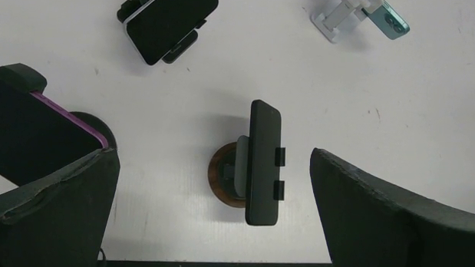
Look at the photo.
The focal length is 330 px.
Which of the teal phone near 384,17 or the black phone near 4,124 could a straight wire from the camera reach only using the longer length?
Answer:
The teal phone.
Suppose a depth sensor read the teal phone near 384,17 as exactly as far away as the black phone near 4,124, and the reading for the black phone near 4,124 was accurate. Was the reading for the teal phone near 384,17 too low or too high?
Answer:
Too low.
To push the teal phone near 384,17 toward the black phone near 4,124, should I put my hand on the left or right side of the teal phone near 384,17, as seen from the camera?
Answer:
Right.
Dragging a cursor across the photo from the right edge to the left edge, which would it pass first, the teal phone near 384,17 or the black phone near 4,124?
Answer:
The teal phone.
